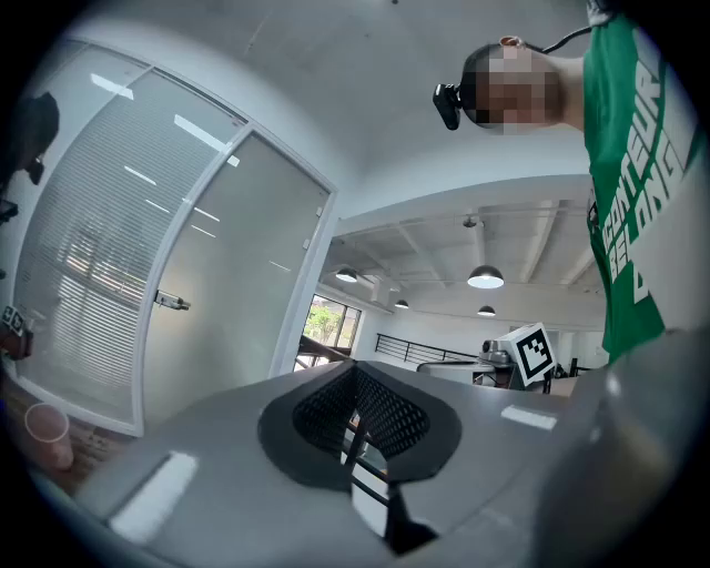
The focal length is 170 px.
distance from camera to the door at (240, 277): 957 mm
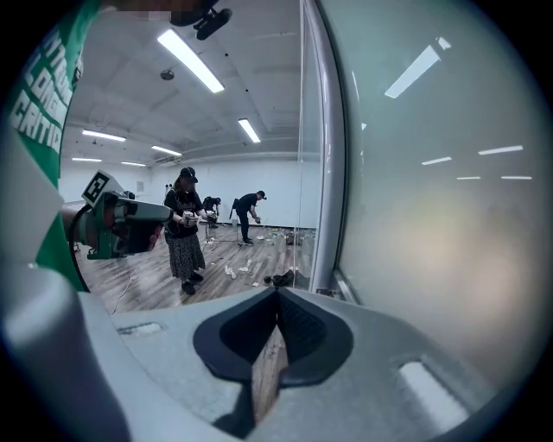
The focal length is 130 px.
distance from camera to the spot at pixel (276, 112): 3008 mm
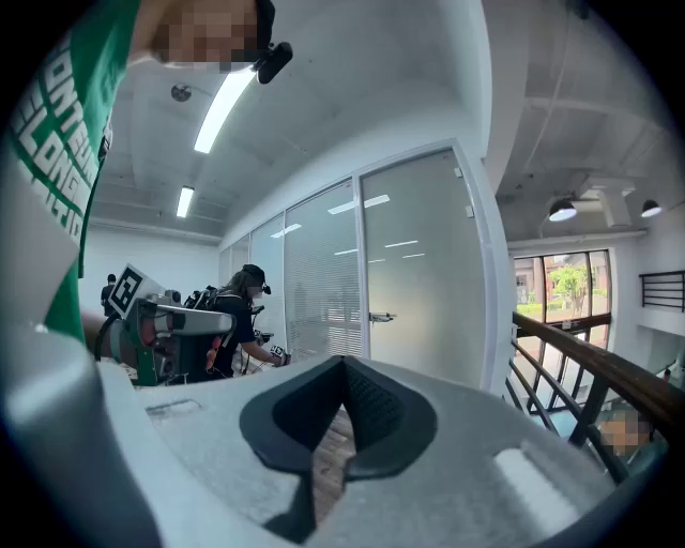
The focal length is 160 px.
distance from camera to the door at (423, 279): 1072 mm
